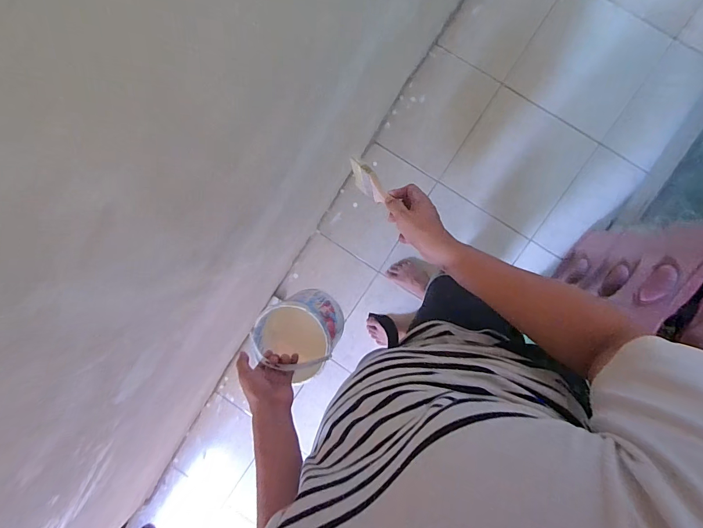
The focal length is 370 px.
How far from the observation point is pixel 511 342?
1.745ft

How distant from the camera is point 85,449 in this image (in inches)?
28.15

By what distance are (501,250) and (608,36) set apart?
80.5 centimetres

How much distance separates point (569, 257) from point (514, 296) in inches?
37.55

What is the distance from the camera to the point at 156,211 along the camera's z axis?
1.488 feet

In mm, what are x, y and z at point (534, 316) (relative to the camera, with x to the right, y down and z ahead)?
(221, 63, 442)

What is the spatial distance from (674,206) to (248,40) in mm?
1191

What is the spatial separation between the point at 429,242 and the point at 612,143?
1118 mm

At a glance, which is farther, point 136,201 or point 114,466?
point 114,466

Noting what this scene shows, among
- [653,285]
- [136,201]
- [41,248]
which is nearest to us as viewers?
[41,248]

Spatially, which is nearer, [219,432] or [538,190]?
[538,190]

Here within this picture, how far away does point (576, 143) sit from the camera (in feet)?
4.055

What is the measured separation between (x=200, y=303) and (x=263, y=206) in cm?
24.6

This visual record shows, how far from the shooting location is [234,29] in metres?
0.417

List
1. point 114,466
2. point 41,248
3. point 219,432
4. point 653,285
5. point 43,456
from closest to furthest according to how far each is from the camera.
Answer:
point 41,248 → point 43,456 → point 653,285 → point 114,466 → point 219,432

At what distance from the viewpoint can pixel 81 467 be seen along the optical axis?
769 mm

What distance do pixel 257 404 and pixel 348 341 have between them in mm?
853

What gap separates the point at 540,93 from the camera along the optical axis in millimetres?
1289

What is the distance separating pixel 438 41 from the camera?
1.311 metres

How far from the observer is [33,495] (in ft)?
2.107

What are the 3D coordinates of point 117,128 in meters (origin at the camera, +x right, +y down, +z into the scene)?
(-0.223, -0.129, 0.349)

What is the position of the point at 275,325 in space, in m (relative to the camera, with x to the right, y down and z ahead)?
(-0.213, 0.172, 1.020)

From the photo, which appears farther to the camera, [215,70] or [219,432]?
[219,432]
